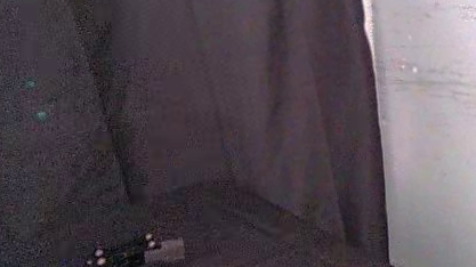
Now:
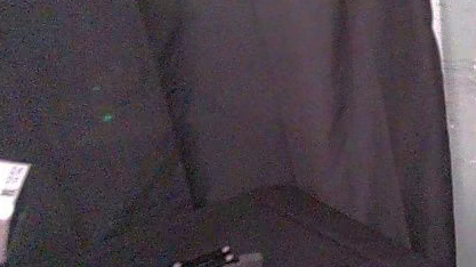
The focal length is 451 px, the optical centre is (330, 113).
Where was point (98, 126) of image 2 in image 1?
[31, 123]
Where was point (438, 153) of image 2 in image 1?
[370, 148]
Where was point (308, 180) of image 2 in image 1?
[246, 175]
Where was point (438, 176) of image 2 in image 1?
[370, 169]
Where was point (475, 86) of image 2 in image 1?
[403, 84]
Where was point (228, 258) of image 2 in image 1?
[151, 244]
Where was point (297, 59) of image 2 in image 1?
[233, 57]
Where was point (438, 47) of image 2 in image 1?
[370, 47]
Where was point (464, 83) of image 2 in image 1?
[393, 82]
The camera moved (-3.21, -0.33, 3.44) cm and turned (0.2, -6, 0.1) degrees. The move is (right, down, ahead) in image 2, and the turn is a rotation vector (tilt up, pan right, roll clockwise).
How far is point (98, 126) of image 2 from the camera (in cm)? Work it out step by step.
Match in image 1: (31, 123)
Lens distortion: small
Corrected for the turn = (31, 123) rotated by (-0.2, 6, -0.1) degrees = (95, 124)
Parallax in x = 95 - 98 = -3 px, too small to triangulate
Estimated depth ~ 70.4 cm
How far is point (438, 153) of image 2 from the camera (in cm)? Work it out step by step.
Match in image 1: (370, 148)
Lens distortion: small
Corrected for the turn = (370, 148) rotated by (-0.2, 6, -0.1) degrees = (418, 150)
Parallax in x = 418 - 438 = -20 px
Pixels from centre = 418 - 330 = 88 px
Depth = (focal length * move right - pixels from centre * move ahead) / parallax = (451 * (-3.21) - 88 * 3.44) / (-20) = (-1447.71 - 302.72) / (-20) = -1750.43 / (-20) = 87.5 cm
